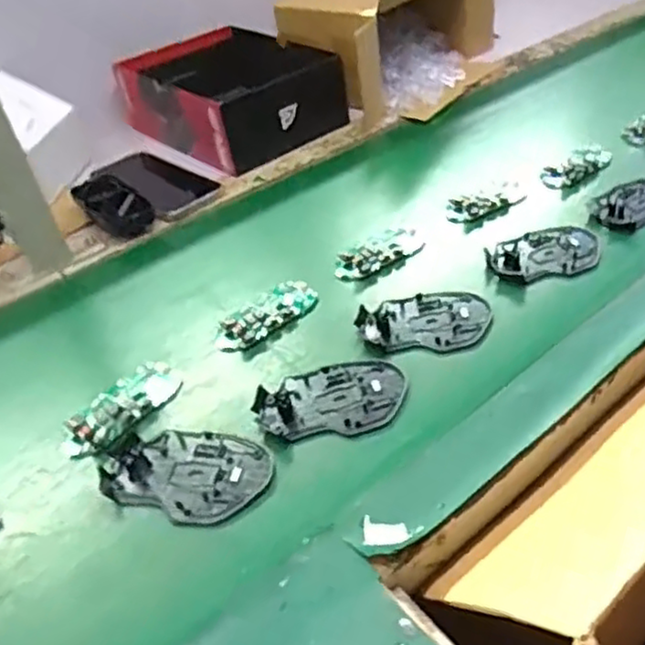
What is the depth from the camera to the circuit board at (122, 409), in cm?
54.0
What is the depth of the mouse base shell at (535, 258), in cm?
67.8
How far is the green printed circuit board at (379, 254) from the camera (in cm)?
68.2
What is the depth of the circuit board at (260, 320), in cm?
61.9
